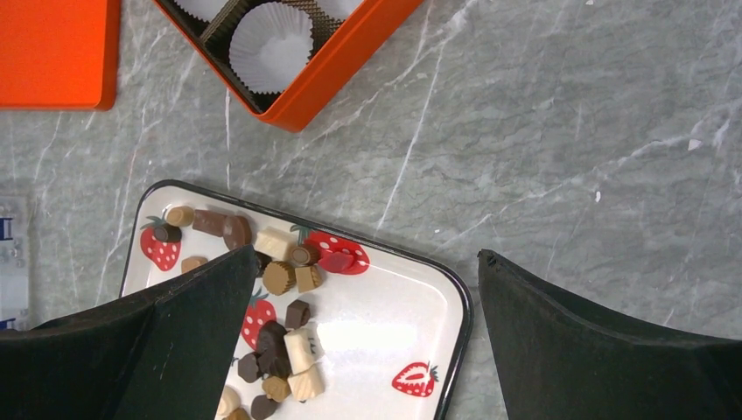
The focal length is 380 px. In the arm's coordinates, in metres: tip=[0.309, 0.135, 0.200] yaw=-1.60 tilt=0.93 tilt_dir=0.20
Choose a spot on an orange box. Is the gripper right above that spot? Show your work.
Orange box: pixel (377, 17)
Going straight down, the gripper lands at: (435, 234)
Gap right in the image ~ -0.040 m
Gap up in the image ~ 0.176 m
Image right, in the arm's axes = (cos(yaw), sin(yaw)) = (cos(-1.60), sin(-1.60)) = (-0.029, -1.000)
Image up, in the arm's axes = (-sin(yaw), cos(yaw)) = (1.000, -0.029)
Move = gap right * image right + gap up * image up = -0.040 * (-0.029, -1.000) + 0.176 * (1.000, -0.029) = (0.177, 0.035) m
Target = tip + move = (0.309, 0.135) + (0.177, 0.035) = (0.486, 0.170) m
Length of the move = sqrt(0.177**2 + 0.035**2) = 0.180 m
Lined up (within 0.02 m)? 0.180 >= 0.02, so no
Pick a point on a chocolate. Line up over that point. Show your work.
Chocolate: pixel (207, 219)
Going straight down, the gripper lands at: (435, 234)
Gap right in the image ~ -0.220 m
Gap up in the image ~ 0.013 m
Image right, in the arm's axes = (cos(yaw), sin(yaw)) = (cos(-1.60), sin(-1.60)) = (-0.029, -1.000)
Image up, in the arm's axes = (-sin(yaw), cos(yaw)) = (1.000, -0.029)
Move = gap right * image right + gap up * image up = -0.220 * (-0.029, -1.000) + 0.013 * (1.000, -0.029) = (0.019, 0.220) m
Target = tip + move = (0.309, 0.135) + (0.019, 0.220) = (0.328, 0.355) m
Length of the move = sqrt(0.019**2 + 0.220**2) = 0.221 m
Already lined up (within 0.02 m)? 0.221 >= 0.02, so no
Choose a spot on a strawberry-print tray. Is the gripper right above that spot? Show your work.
Strawberry-print tray: pixel (390, 323)
Going straight down, the gripper lands at: (435, 234)
Gap right in the image ~ -0.040 m
Gap up in the image ~ -0.079 m
Image right, in the arm's axes = (cos(yaw), sin(yaw)) = (cos(-1.60), sin(-1.60)) = (-0.029, -1.000)
Image up, in the arm's axes = (-sin(yaw), cos(yaw)) = (1.000, -0.029)
Move = gap right * image right + gap up * image up = -0.040 * (-0.029, -1.000) + (-0.079) * (1.000, -0.029) = (-0.078, 0.042) m
Target = tip + move = (0.309, 0.135) + (-0.078, 0.042) = (0.231, 0.177) m
Length of the move = sqrt((-0.078)**2 + 0.042**2) = 0.089 m
Lined up (within 0.02 m)? 0.089 >= 0.02, so no
